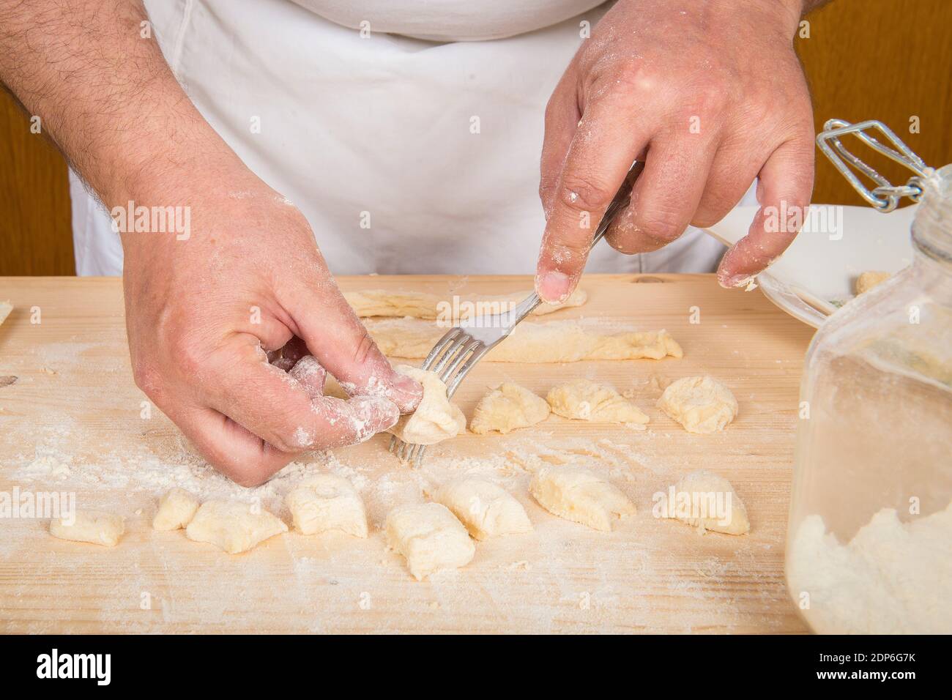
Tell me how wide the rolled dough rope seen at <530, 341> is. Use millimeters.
17 millimeters

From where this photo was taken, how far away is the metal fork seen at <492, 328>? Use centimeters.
55.8 centimeters

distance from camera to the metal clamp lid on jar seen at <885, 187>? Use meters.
0.434 meters

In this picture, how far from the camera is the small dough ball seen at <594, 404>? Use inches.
22.3 inches

